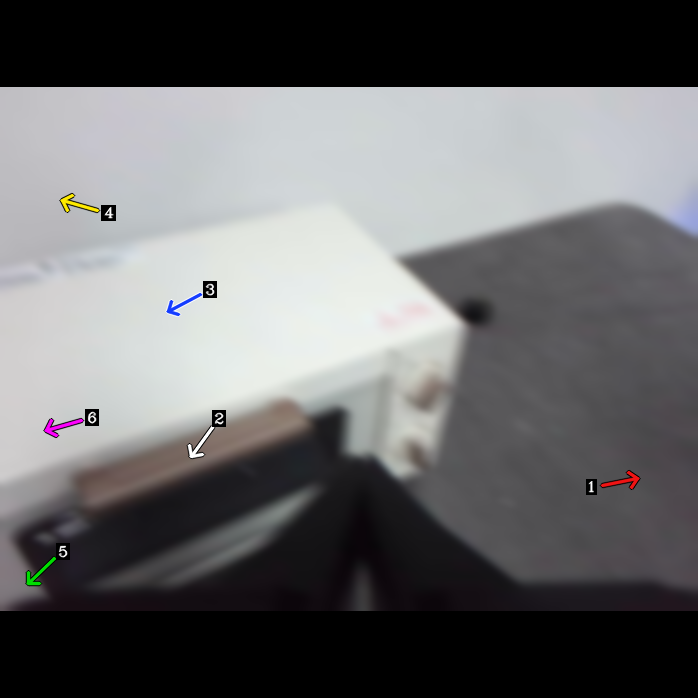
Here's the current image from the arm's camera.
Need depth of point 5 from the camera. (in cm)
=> 36.7cm
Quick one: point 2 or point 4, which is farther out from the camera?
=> point 4
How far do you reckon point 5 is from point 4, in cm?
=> 38.7cm
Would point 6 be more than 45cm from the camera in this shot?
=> no
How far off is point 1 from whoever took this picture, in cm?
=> 58.2cm
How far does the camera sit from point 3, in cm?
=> 42.0cm
